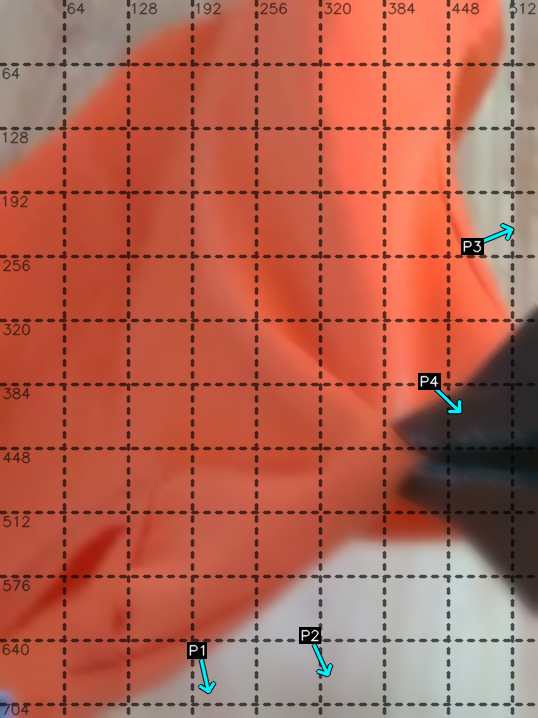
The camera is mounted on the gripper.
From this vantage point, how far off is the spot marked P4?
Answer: Roughly 10.9cm
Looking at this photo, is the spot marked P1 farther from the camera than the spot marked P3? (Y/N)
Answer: N
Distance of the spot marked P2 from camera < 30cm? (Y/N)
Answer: N
